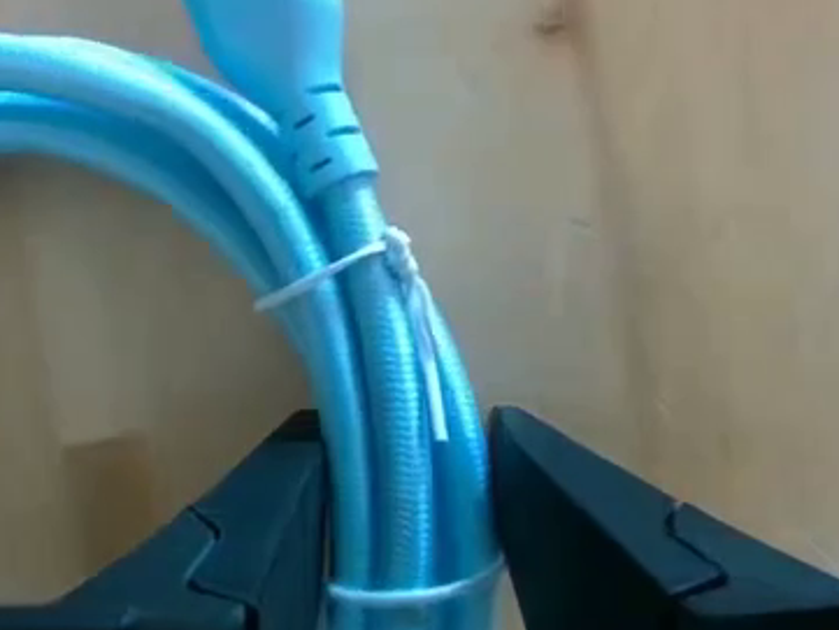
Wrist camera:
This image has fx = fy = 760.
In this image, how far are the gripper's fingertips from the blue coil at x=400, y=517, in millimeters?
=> 18
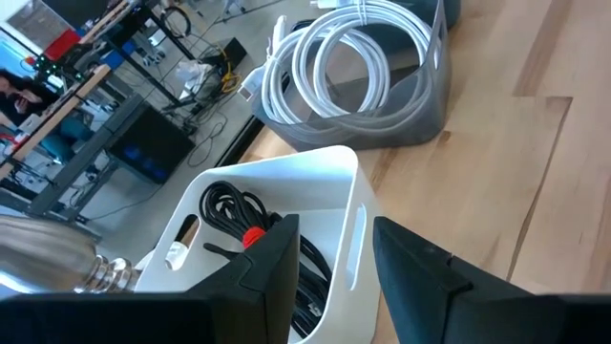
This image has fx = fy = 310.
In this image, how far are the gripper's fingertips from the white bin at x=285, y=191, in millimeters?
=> 197
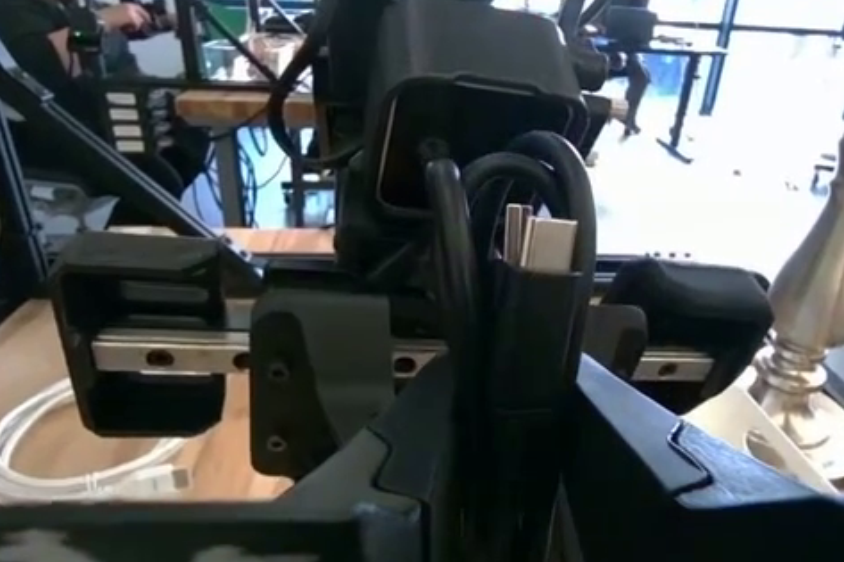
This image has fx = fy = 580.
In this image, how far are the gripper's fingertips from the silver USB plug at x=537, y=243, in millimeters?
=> 36
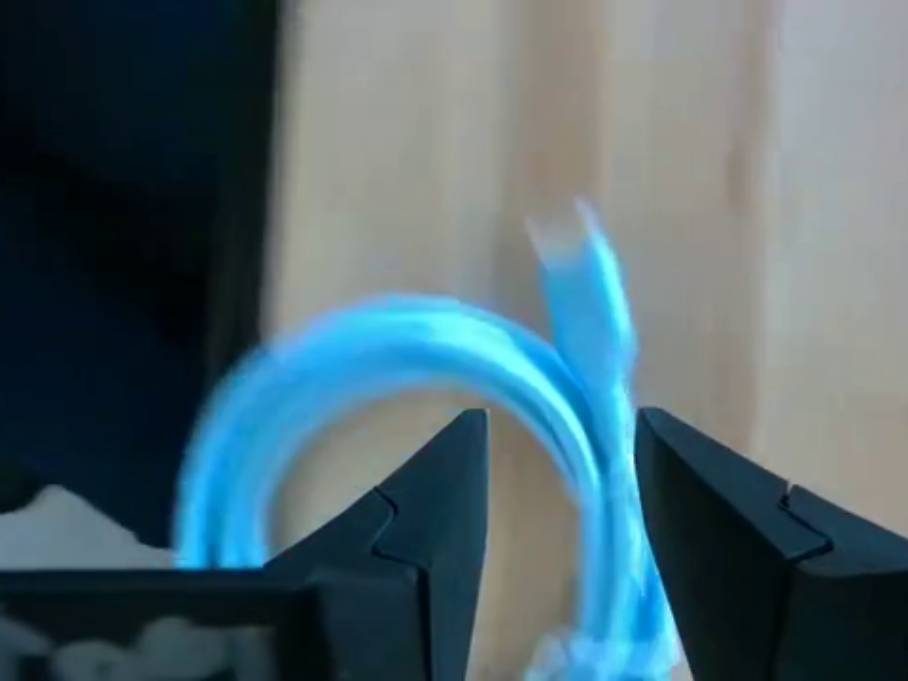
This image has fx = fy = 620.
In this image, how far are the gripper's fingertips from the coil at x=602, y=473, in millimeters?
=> 44
